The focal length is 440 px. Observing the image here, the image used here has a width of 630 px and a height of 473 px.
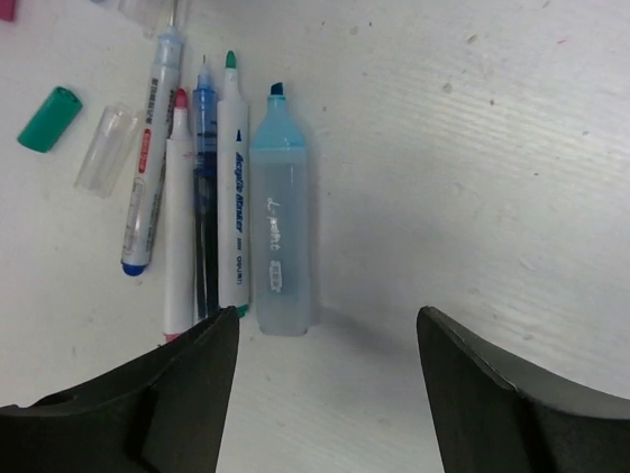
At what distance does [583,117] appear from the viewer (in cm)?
15.7

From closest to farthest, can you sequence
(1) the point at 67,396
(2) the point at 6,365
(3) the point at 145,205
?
(1) the point at 67,396
(3) the point at 145,205
(2) the point at 6,365

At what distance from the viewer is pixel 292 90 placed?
0.179m

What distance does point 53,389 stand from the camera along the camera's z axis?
23.5 cm

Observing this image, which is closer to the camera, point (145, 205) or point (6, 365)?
point (145, 205)

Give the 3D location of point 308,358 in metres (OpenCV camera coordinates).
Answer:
(-0.003, 0.055, 0.198)

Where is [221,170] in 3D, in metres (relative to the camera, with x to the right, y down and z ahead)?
(-0.038, -0.027, 0.183)

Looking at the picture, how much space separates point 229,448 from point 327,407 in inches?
2.25

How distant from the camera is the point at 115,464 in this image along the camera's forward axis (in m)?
0.063

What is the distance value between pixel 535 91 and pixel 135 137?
16.2 centimetres

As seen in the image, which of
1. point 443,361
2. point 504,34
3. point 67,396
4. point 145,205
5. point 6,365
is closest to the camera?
point 67,396

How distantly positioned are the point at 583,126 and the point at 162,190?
0.171m

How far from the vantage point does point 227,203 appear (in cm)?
18.4

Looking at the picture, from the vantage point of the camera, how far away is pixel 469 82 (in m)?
0.164

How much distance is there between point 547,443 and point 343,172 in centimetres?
13.2

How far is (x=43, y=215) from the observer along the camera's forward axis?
0.216m

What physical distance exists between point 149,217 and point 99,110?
0.053 m

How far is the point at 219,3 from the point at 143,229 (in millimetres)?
99

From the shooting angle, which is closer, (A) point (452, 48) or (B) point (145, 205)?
(A) point (452, 48)

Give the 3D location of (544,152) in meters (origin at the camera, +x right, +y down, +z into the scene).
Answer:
(0.086, -0.031, 0.162)

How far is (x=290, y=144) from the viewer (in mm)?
173

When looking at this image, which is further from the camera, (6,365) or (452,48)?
(6,365)

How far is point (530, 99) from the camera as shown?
160 millimetres
